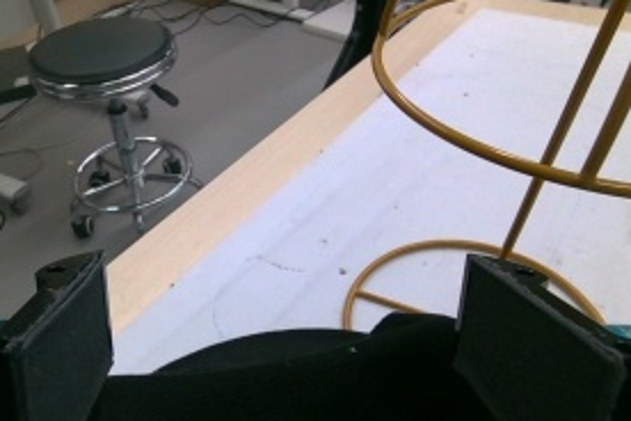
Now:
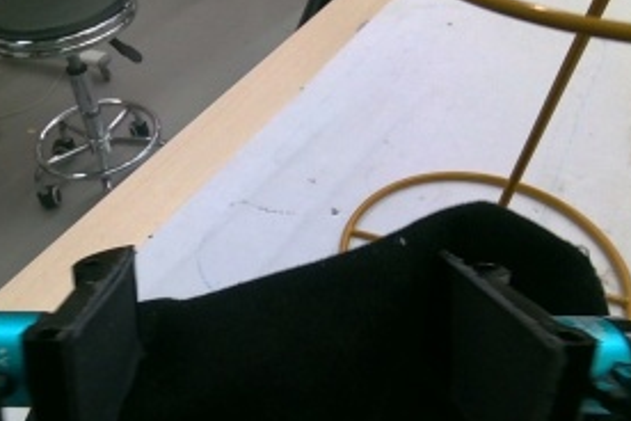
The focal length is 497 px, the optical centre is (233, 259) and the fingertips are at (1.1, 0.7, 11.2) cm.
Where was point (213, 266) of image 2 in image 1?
[227, 317]
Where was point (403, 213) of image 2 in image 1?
[405, 278]
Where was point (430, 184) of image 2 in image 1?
[435, 250]
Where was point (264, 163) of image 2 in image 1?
[280, 221]
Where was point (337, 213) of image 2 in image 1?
[344, 274]
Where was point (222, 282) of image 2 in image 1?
[234, 333]
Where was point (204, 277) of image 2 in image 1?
[218, 328]
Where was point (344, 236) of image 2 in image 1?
[349, 297]
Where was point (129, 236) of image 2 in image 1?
[152, 283]
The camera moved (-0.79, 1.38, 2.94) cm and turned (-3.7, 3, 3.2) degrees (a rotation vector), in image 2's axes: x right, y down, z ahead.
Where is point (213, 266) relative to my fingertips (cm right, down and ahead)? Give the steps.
Same point in image 1: (227, 317)
Lens distortion: small
Corrected for the turn = (227, 317) rotated by (3.7, -3, -3.2) degrees = (203, 286)
Disparity in y = 286 - 266 = 20 px
Pixels from centre = 286 - 259 = 27 px
Depth = (focal length · move down - pixels from centre · move ahead) / disparity = (497 · 1.38 - 27 · 2.94) / 20 = (685.86 - 79.38) / 20 = 606.48 / 20 = 30.3 cm
Right of the camera = (x - centre x) · depth / focal length = (213 - 233) · 30.3 / 497 = -1.2 cm
Down from the camera = (y - centre y) · depth / focal length = (266 - 259) · 30.3 / 497 = 0.4 cm
From the fingertips = (right, down, depth) - fingertips = (-1.2, 0.4, 30.3) - (1.1, 0.7, 11.2) = (-2.3, -0.3, 19.1) cm
Is that point where the fingertips would close? no
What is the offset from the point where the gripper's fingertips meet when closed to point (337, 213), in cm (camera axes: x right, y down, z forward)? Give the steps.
Same point in image 1: (344, 274)
Lens distortion: small
Corrected for the turn = (344, 274) rotated by (3.7, -3, -3.2) degrees = (317, 236)
Disparity in y = 236 - 213 = 23 px
Pixels from centre = 236 - 259 = -23 px
Depth = (focal length · move down - pixels from centre · move ahead) / disparity = (497 · 1.38 - (-23) · 2.94) / 23 = (685.86 - (-67.62)) / 23 = 753.48 / 23 = 32.8 cm
Right of the camera = (x - centre x) · depth / focal length = (337 - 233) · 32.8 / 497 = 6.9 cm
Down from the camera = (y - centre y) · depth / focal length = (213 - 259) · 32.8 / 497 = -3.0 cm
From the fingertips = (right, down, depth) - fingertips = (6.9, -3.0, 32.8) - (1.1, 0.7, 11.2) = (5.8, -3.7, 21.6) cm
Is that point where the fingertips would close? no
